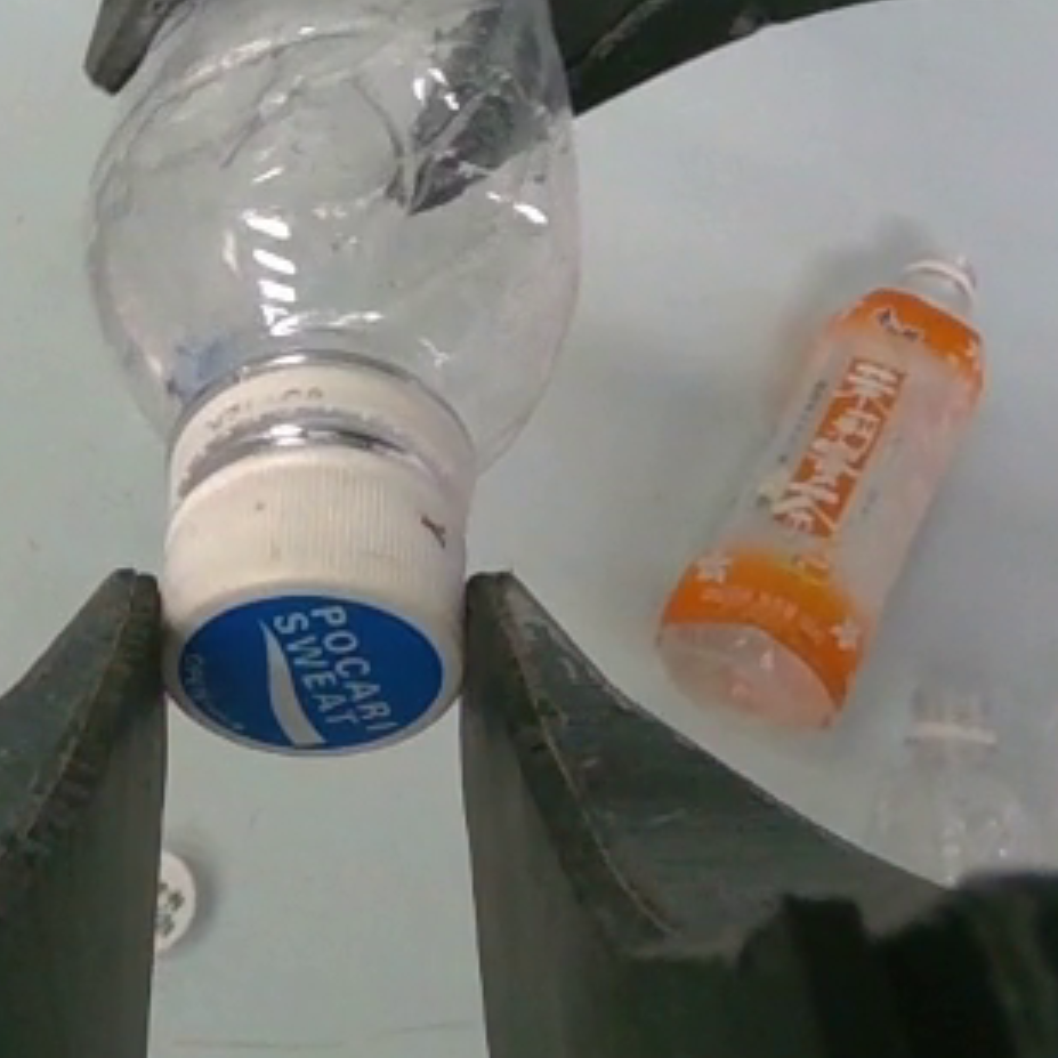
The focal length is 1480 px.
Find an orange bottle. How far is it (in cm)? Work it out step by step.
Position in the image: (775, 597)
Edges: (767, 452), (920, 521)
Size in the image = sqrt((920 - 767)**2 + (521 - 452)**2) = 168 px
Physical size ~ 5.9 cm
Depth = focal length * physical size / size in the image = 1480 * 5.9 / 168 = 52.0 cm
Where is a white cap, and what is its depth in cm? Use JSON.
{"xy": [313, 576], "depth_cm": 12.9}
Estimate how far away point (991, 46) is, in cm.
70.8
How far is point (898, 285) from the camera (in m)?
0.59
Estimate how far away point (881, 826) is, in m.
0.56
